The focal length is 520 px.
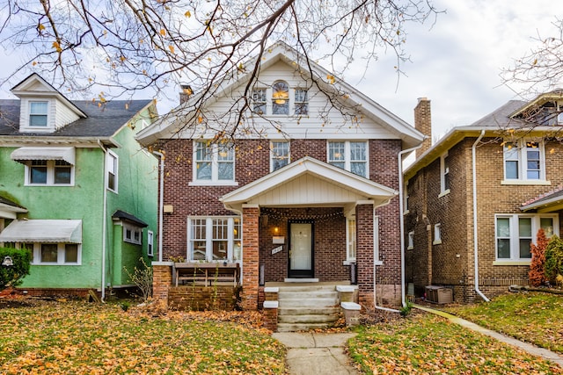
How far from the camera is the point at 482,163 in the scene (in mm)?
17016

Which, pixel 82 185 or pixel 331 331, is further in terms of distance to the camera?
pixel 82 185

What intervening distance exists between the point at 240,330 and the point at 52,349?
3.82 meters

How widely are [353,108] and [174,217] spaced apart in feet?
22.4

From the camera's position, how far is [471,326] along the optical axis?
12.4 meters

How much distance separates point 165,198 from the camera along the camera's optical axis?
17.0 metres

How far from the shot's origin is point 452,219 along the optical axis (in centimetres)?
1828

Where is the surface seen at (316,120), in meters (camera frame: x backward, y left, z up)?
(-17.14, -1.15, 2.22)

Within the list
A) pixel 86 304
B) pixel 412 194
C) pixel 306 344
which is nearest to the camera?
pixel 306 344

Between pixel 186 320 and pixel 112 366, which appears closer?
pixel 112 366

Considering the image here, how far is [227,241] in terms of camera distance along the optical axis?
17.0 metres

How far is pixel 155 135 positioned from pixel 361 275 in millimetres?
8038

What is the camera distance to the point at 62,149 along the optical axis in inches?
682

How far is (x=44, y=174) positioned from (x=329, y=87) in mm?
10282

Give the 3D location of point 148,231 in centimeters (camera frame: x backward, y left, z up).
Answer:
(-2361, 610, -201)

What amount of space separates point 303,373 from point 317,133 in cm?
1024

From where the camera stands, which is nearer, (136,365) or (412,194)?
(136,365)

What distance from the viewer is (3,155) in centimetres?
1786

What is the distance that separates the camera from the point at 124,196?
20.5 metres

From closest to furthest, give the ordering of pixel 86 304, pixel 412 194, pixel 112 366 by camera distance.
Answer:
pixel 112 366
pixel 86 304
pixel 412 194

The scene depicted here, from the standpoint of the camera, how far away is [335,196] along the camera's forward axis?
13.6 m

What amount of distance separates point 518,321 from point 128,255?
45.4ft

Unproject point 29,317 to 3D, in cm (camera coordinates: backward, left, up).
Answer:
(-1205, 588, -304)
